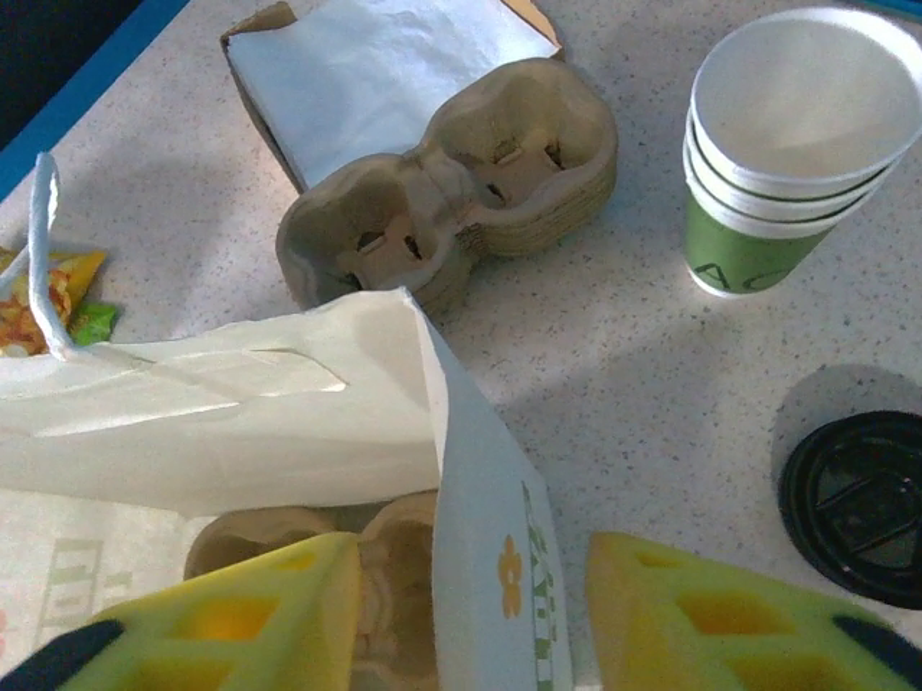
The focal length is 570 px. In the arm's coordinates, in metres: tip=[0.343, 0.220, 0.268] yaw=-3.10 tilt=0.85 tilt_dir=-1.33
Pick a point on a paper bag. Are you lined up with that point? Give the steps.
Paper bag: at (337, 403)
Going straight down, the gripper lands at: (471, 560)
Gap right in the picture: about -0.056 m
Gap up in the picture: about 0.048 m
Picture right, in the arm's axes = (cos(yaw), sin(yaw)) = (cos(-3.10), sin(-3.10)) = (-0.999, -0.042)
Picture up, in the arm's axes = (-sin(yaw), cos(yaw)) = (0.042, -0.999)
Move = gap right * picture right + gap up * picture up = -0.056 * (-0.999, -0.042) + 0.048 * (0.042, -0.999) = (0.058, -0.046) m
Goal = tip + move = (0.343, 0.220) + (0.058, -0.046) = (0.401, 0.174) m
Distance to move = sqrt(0.058^2 + (-0.046)^2) = 0.074 m
Lined up (within 0.02 m)? 0.074 >= 0.02, so no
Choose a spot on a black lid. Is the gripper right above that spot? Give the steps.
Black lid: at (850, 493)
Going straight down, the gripper lands at: (471, 560)
Gap right in the picture: about 0.148 m
Gap up in the picture: about 0.034 m
Picture right, in the arm's axes = (cos(yaw), sin(yaw)) = (cos(-3.10), sin(-3.10)) = (-0.999, -0.042)
Picture up, in the arm's axes = (-sin(yaw), cos(yaw)) = (0.042, -0.999)
Move = gap right * picture right + gap up * picture up = 0.148 * (-0.999, -0.042) + 0.034 * (0.042, -0.999) = (-0.146, -0.040) m
Goal = tip + move = (0.343, 0.220) + (-0.146, -0.040) = (0.197, 0.180) m
Distance to move = sqrt((-0.146)^2 + (-0.040)^2) = 0.151 m
Lined up (within 0.02 m)? 0.151 >= 0.02, so no
